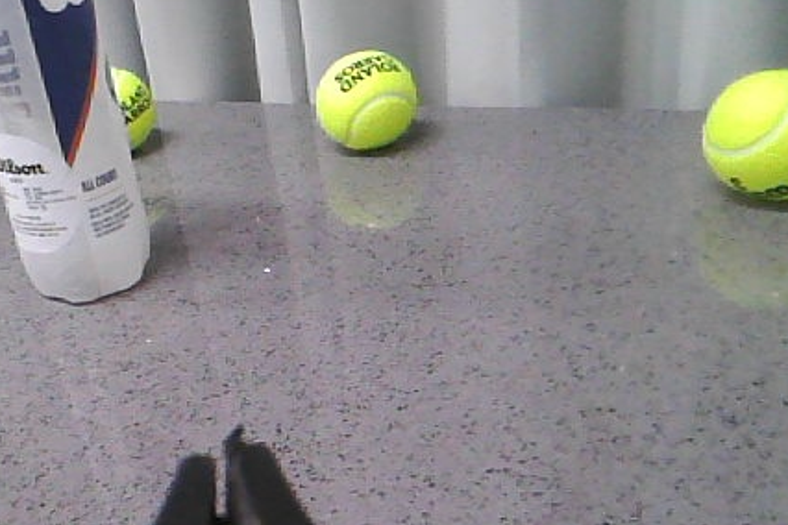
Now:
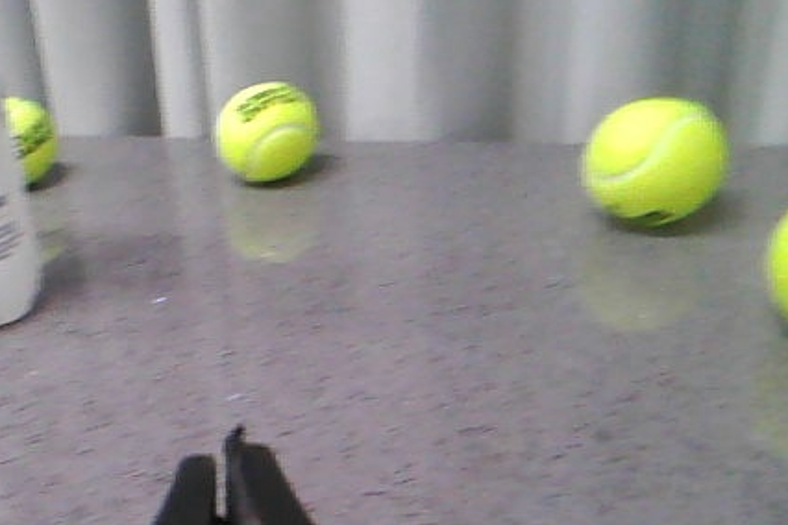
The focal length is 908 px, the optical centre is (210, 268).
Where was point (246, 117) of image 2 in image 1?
[345, 86]
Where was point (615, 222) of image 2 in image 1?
[738, 196]
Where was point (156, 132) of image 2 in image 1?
[253, 98]
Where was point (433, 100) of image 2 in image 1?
[542, 66]
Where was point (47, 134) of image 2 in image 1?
[146, 101]
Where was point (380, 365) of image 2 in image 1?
[496, 340]
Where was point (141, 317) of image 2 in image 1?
[253, 287]
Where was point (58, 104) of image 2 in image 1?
[153, 69]
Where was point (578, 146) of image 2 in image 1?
[695, 114]
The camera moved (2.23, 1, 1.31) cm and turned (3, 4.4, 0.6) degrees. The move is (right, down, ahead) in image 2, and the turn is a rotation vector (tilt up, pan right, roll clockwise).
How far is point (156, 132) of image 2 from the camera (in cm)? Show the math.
Same point in image 1: (253, 98)
Lens distortion: small
Corrected for the turn = (253, 98) rotated by (-3, -4.4, -0.6) degrees = (182, 147)
Disparity in x = 182 - 156 = 26 px
Pixels from centre = 182 - 210 = -28 px
Depth = (focal length * move right - pixels from centre * move ahead) / disparity = (908 * 2.23 - (-28) * 1.31) / 26 = (2024.84 - (-36.68)) / 26 = 2061.52 / 26 = 79.3 cm
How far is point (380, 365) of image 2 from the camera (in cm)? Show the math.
Same point in image 1: (496, 340)
Lens distortion: small
Corrected for the turn = (496, 340) rotated by (-3, -4.4, -0.6) degrees = (423, 383)
Disparity in x = 423 - 380 = 43 px
Pixels from centre = 423 - 210 = 213 px
Depth = (focal length * move right - pixels from centre * move ahead) / disparity = (908 * 2.23 - 213 * 1.31) / 43 = (2024.84 - 279.03) / 43 = 1745.81 / 43 = 40.6 cm
